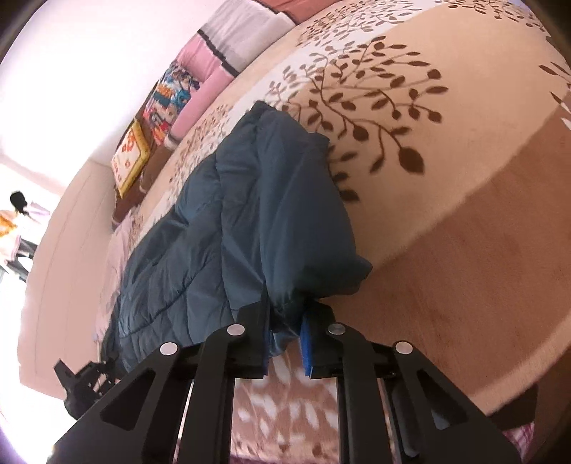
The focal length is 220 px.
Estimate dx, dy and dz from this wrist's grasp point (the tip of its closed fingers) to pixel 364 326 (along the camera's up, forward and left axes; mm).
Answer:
(-35, 23, -63)

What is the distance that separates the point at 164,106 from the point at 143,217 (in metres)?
0.55

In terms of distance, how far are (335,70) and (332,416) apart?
0.45m

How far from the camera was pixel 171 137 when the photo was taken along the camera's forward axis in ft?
2.72

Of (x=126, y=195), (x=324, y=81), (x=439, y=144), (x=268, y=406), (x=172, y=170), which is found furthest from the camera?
(x=126, y=195)

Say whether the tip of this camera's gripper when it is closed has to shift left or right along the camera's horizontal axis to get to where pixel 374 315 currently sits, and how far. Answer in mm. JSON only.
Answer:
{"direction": "right", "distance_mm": 69}

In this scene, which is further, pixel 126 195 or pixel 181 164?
pixel 126 195

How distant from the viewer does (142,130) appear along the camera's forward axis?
103.3cm

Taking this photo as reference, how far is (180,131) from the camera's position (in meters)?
0.81

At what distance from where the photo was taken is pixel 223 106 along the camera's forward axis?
600 mm

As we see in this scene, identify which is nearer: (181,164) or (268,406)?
(268,406)

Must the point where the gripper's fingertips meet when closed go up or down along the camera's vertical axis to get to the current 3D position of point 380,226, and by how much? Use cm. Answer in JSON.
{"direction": "up", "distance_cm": 4.3}

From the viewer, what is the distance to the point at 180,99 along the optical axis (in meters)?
0.79

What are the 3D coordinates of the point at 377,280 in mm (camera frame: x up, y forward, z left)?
(-36, 157, -73)

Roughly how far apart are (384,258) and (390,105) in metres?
0.17

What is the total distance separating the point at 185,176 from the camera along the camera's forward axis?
56.8 cm

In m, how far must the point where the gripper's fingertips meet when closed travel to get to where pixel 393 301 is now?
0.08

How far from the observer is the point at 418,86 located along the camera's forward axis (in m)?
0.17

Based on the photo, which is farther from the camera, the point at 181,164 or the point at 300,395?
the point at 181,164

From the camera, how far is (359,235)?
7.08 inches

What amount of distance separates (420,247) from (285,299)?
0.11m

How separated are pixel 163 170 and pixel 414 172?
3.260 feet

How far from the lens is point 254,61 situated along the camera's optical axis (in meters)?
0.64

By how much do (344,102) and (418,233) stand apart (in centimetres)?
19.7

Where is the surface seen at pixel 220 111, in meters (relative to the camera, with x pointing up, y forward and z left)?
(0.383, 0.591, 0.194)

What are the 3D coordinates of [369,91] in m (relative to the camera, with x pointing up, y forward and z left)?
(0.180, 0.221, -0.109)

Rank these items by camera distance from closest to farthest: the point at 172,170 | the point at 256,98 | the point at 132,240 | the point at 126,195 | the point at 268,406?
the point at 268,406, the point at 256,98, the point at 172,170, the point at 132,240, the point at 126,195
